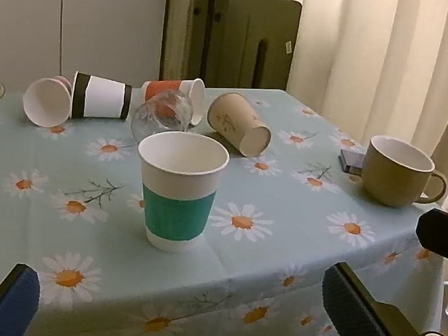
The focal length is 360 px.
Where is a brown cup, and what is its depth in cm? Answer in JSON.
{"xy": [230, 115], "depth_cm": 49.7}
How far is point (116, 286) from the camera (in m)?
0.275
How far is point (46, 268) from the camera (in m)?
0.281
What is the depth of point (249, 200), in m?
0.405
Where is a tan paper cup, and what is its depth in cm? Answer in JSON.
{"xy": [45, 102], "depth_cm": 50.2}
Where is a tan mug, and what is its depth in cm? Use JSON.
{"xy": [399, 172], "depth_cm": 38.3}
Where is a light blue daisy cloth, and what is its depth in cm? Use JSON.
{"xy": [135, 325], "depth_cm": 28.4}
